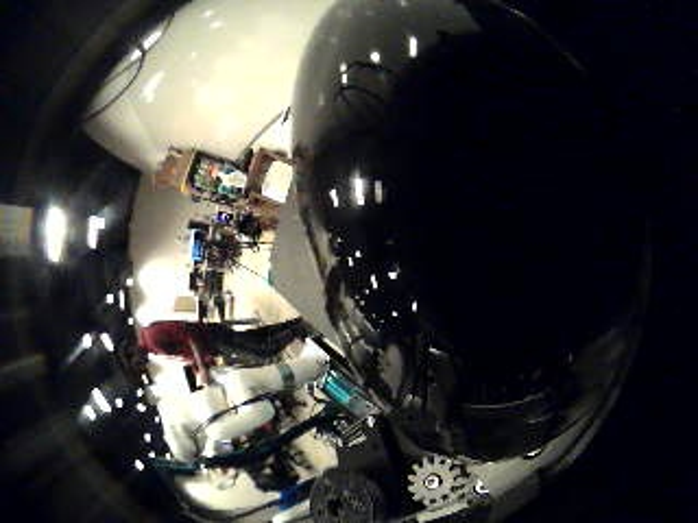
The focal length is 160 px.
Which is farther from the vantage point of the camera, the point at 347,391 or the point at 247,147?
the point at 247,147

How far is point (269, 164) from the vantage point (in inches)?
46.52

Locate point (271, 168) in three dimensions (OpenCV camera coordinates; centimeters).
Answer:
(-58.4, -68.7, 110.2)

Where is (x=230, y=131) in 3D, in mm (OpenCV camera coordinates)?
(-938, -1011, 917)

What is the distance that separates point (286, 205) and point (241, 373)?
0.669m

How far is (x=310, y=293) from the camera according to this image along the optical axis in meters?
0.515

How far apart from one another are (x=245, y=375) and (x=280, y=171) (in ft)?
3.931

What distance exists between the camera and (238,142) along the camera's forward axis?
1.082m

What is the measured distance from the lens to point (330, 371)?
1.686ft

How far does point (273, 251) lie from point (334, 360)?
1.738ft

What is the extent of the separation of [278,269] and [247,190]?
2.870ft

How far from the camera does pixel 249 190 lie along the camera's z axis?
1115mm

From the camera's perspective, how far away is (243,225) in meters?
2.810

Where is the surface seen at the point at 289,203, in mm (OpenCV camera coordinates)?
(-264, -245, 699)

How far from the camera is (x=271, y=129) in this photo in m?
0.926

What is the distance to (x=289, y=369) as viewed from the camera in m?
0.452

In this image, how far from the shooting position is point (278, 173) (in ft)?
3.424

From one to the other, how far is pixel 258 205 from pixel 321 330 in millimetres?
1247

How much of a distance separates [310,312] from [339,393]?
319 millimetres
